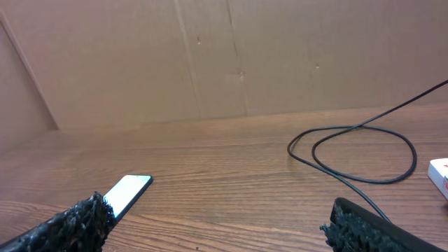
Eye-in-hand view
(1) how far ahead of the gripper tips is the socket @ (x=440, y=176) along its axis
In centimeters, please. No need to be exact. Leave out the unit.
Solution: 17
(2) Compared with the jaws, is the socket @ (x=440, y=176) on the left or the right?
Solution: right
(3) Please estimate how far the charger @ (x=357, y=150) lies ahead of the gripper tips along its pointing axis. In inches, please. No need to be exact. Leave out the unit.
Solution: 11
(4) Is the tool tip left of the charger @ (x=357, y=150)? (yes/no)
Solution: Yes.
